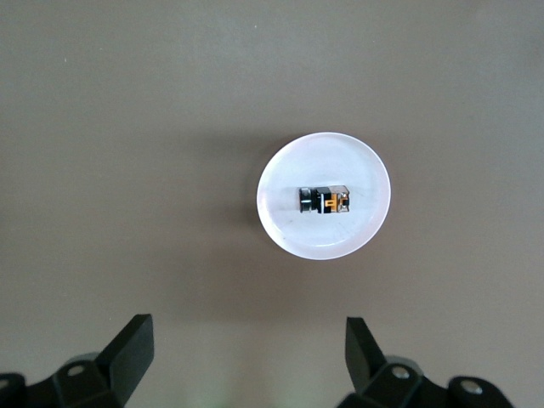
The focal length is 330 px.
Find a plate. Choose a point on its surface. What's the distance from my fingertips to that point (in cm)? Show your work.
Where the fingertips would meet: pixel (252, 325), depth ≈ 16.4 cm
Plate: pixel (324, 159), depth ≈ 45.3 cm
Ahead = object depth − fingertip depth = 45.3 − 16.4 = 28.9 cm
Right of the fingertips ≈ 8.0 cm
Down from the fingertips ≈ -12.3 cm
Distance = √(ahead² + right² + down²) = √(28.9² + 8.0² + (-12.3)²) = 32.4 cm
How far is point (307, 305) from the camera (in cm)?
53.2
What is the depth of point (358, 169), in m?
0.46
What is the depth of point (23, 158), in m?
0.45
